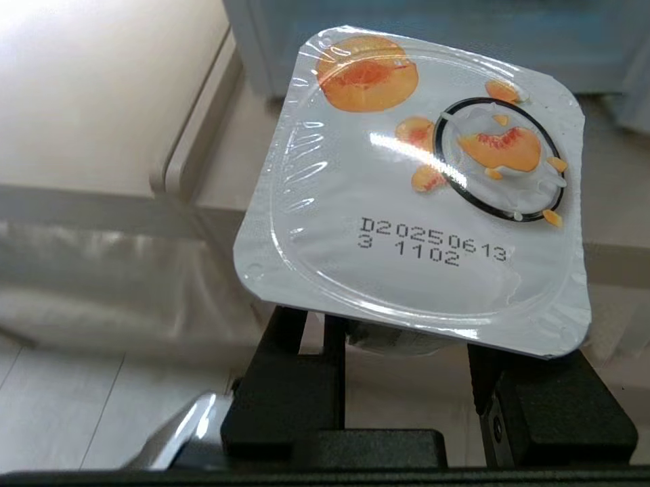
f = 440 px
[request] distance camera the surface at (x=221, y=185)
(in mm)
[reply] Roughly 428 millimeters.
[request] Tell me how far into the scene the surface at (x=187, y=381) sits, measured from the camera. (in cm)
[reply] Roughly 107.8 centimeters.
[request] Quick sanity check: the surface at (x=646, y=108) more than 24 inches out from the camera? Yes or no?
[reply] No.
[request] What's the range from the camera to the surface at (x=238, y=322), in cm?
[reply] Roughly 85.5 centimeters.
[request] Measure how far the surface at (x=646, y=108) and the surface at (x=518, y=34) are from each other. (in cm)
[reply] Roughly 13.2 centimeters.
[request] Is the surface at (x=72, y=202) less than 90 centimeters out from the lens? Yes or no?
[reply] Yes.
